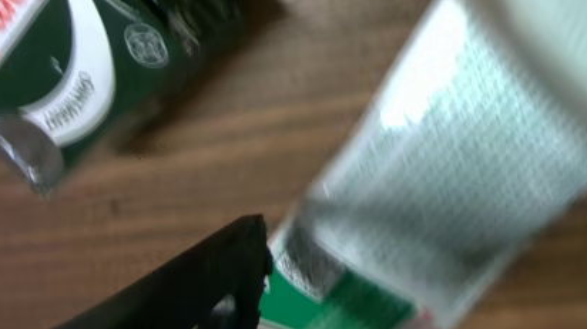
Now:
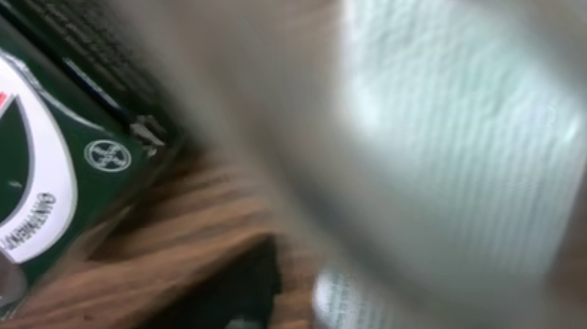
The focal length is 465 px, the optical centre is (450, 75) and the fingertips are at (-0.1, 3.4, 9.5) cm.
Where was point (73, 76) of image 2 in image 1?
out of view
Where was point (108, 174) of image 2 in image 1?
[145, 66]
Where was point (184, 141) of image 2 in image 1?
[213, 45]
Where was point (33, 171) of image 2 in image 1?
[75, 53]
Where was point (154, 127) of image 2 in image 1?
[190, 25]
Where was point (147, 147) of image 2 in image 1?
[183, 44]
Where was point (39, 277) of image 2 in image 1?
[76, 159]
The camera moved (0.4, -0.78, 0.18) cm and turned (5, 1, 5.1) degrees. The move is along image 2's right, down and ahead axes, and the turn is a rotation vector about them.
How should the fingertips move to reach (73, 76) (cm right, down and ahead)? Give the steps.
Same point in image 1: out of view, so can't triangulate
Depth ≈ 8.9 cm
Right of the camera = (x - centre x) * depth / focal length = (73 - 450) * 8.9 / 465 = -7.2 cm
Down from the camera = (y - centre y) * depth / focal length = (76 - 75) * 8.9 / 465 = 0.0 cm
From the fingertips = (right, down, depth) - fingertips = (-7.2, 0.0, 8.9) - (-0.1, 3.4, 9.5) = (-7.1, -3.4, -0.6) cm
Between the fingers? no
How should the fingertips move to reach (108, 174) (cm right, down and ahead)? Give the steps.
Same point in image 1: (145, 66)
Lens distortion: small
Without the rotation = (145, 66) rotated by (-5, -1, -5.1) degrees = (134, 135)
Disparity in y = 135 - 174 = -39 px
Pixels from centre = 135 - 75 = 60 px
Depth = (focal length * move down - pixels from centre * move ahead) / disparity = (465 * (-0.78) - 60 * 0.18) / (-39) = (-362.7 - 10.8) / (-39) = -373.5 / (-39) = 9.6 cm
Right of the camera ≈ -7.2 cm
Down from the camera ≈ 2.1 cm
From the fingertips = (right, down, depth) - fingertips = (-7.2, 2.1, 9.6) - (-0.1, 3.4, 9.5) = (-7.1, -1.3, 0.1) cm
Between the fingers? no
